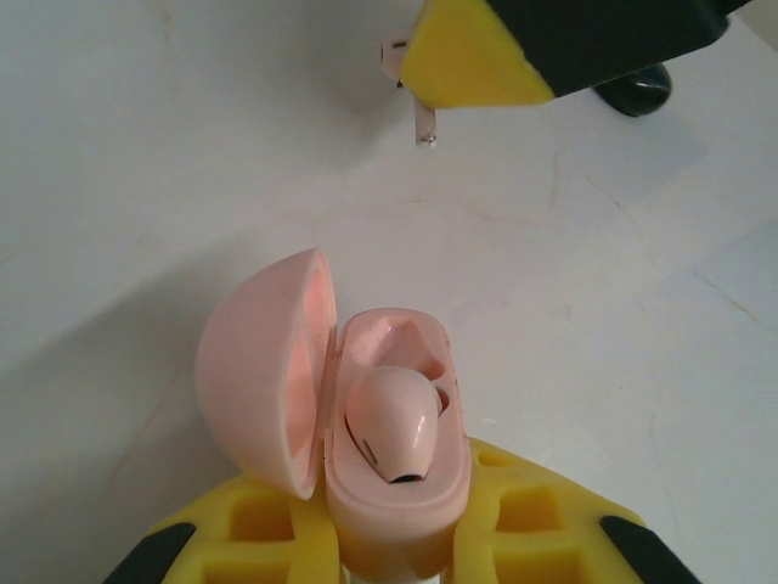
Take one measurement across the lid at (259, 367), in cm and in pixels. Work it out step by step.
Physical size ≈ 2.0 cm
Endpoints: (196, 360), (323, 375)
Size in pixels = √((323 - 196)² + (375 - 360)²) = 128 px
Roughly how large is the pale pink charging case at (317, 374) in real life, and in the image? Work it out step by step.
Physical size ≈ 4.4 cm
Endpoints: (232, 294), (462, 510)
Size in pixels = √((462 - 232)² + (510 - 294)²) = 316 px
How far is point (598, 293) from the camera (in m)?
0.18
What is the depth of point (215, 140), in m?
0.13
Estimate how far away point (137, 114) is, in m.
0.13
